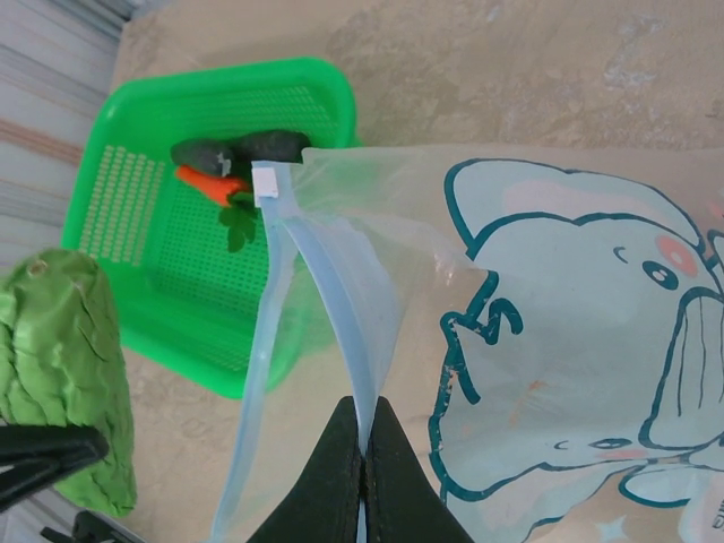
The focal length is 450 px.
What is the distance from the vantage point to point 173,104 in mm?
480

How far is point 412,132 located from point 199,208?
0.280m

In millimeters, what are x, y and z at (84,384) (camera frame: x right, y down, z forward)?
(-79, 33, 127)

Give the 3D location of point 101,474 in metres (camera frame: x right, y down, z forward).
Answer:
(-0.090, 0.072, 0.154)

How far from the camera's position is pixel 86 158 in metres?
0.509

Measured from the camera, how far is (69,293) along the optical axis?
0.115 m

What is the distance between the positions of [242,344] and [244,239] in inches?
4.98

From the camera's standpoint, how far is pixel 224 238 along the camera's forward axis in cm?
50.0

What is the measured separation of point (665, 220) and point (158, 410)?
20.70 inches

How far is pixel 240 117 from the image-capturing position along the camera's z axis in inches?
17.78

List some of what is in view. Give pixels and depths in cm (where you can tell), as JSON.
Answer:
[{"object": "green basket", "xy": [170, 260], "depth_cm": 54.8}, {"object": "pale blue zipper", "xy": [322, 282]}, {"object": "zip-top bag", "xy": [543, 339]}, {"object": "carrot", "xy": [209, 183], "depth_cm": 47.8}]

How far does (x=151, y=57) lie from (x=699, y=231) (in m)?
0.721

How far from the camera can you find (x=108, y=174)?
1.721 feet

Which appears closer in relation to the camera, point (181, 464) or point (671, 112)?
point (671, 112)

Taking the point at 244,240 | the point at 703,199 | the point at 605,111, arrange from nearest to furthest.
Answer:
the point at 703,199 < the point at 605,111 < the point at 244,240

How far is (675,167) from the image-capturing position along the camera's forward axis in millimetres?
281

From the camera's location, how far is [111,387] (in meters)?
0.137

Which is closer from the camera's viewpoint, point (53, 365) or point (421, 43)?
point (53, 365)
